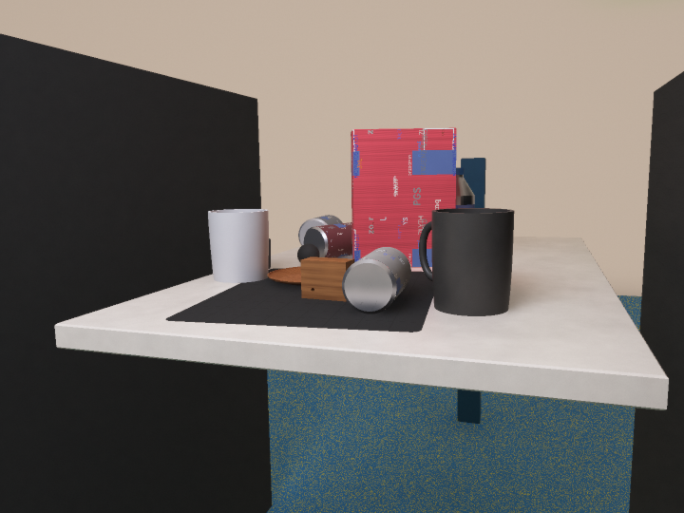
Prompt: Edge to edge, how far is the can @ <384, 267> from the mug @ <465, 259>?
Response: approx. 0.6 inches

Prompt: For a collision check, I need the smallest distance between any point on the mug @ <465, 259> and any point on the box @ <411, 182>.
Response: approx. 9.3 inches

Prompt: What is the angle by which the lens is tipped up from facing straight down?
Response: approx. 82 deg

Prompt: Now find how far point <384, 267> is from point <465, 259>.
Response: approx. 3.6 inches

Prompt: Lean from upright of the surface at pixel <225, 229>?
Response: approx. 1 deg

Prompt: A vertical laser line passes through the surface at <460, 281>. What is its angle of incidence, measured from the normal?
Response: approx. 88 deg

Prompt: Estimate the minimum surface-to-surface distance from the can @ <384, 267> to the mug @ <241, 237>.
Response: approx. 7.6 inches

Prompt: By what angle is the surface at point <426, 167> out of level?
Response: approx. 90 deg

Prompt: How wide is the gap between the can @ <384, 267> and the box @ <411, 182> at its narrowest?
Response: approx. 8.3 inches

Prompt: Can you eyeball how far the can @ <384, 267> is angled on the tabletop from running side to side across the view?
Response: approx. 75 deg

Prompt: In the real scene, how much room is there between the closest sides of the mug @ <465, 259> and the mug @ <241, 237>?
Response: approx. 10.5 inches

